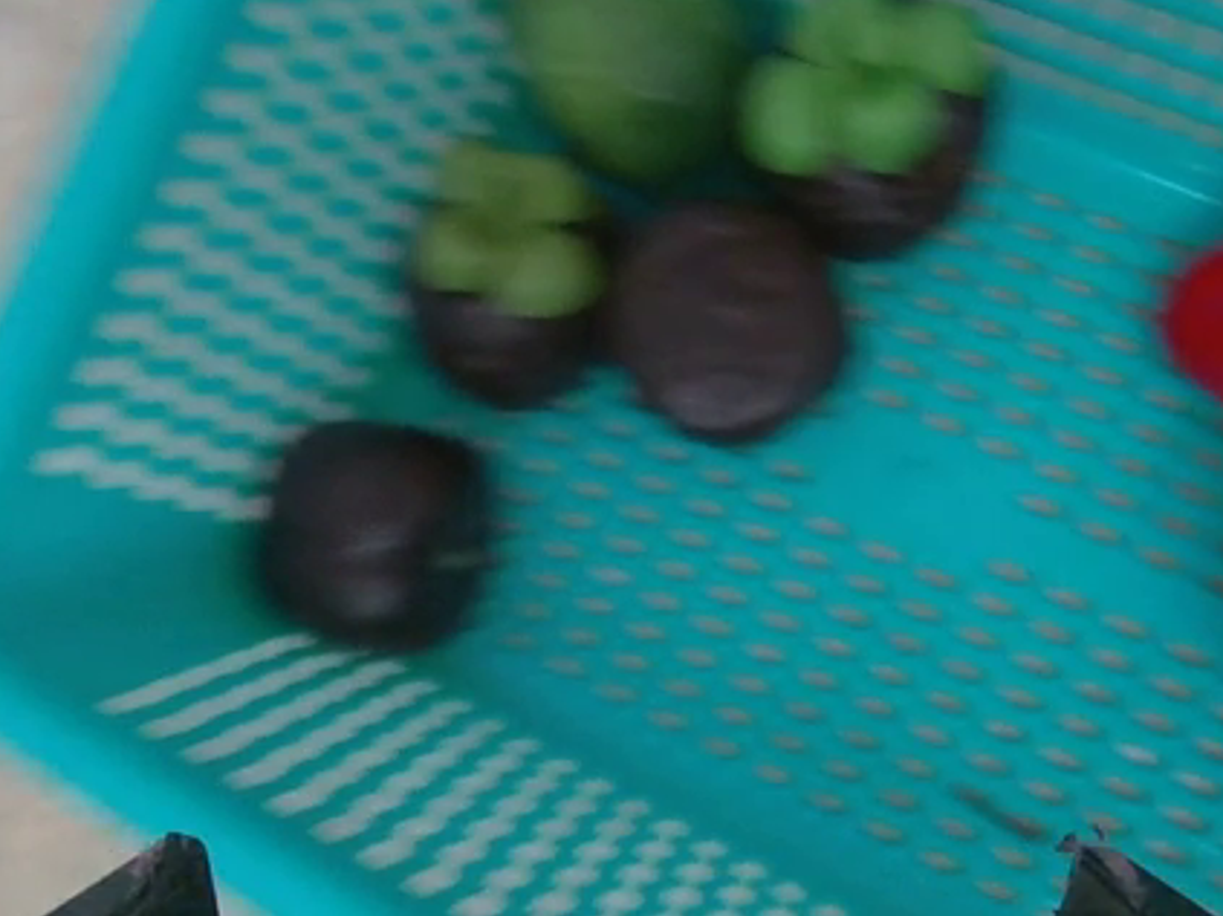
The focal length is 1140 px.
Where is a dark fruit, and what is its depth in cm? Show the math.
Location: (377, 530)
Endpoints: (268, 507), (489, 563)
Span in pixels = √((489 − 268)² + (563 − 507)²) = 228 px
True span ≈ 5.6 cm
Depth = focal length × true span / span in pixels = 1140 × 5.6 / 228 = 28.0 cm
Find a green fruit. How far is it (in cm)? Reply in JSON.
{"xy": [623, 10], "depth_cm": 25.4}
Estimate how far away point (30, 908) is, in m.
0.332
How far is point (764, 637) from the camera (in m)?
0.294
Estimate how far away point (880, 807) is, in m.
0.284
